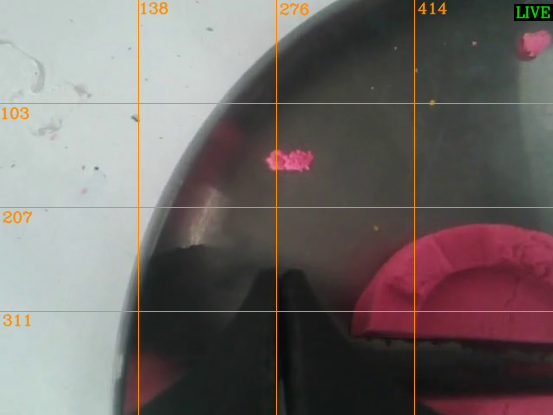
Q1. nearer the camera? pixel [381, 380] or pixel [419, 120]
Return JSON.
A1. {"value": "pixel [381, 380]"}

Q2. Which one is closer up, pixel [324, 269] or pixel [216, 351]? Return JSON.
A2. {"value": "pixel [216, 351]"}

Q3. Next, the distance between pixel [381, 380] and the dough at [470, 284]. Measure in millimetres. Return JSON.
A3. {"value_mm": 64}

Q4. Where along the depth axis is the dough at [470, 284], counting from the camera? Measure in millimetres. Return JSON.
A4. {"value_mm": 119}

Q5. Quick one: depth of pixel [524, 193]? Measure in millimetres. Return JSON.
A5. {"value_mm": 134}

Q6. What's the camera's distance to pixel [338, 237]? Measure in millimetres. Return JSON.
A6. {"value_mm": 130}

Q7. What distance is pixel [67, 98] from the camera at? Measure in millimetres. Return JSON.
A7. {"value_mm": 137}

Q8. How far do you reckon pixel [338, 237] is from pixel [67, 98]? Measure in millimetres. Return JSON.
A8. {"value_mm": 96}

